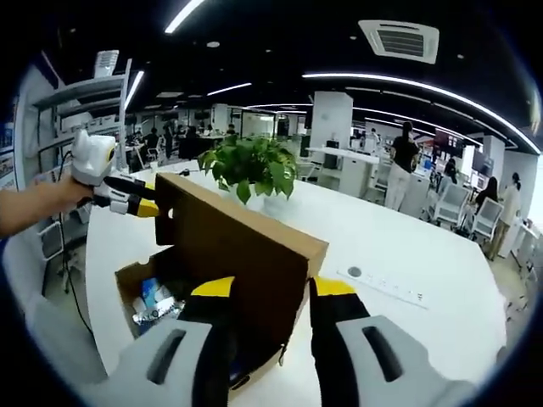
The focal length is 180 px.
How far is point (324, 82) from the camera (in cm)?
425.5
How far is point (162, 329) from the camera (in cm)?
4.8
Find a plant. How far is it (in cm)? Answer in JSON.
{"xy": [259, 161], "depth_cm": 57.1}
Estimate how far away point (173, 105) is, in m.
5.09
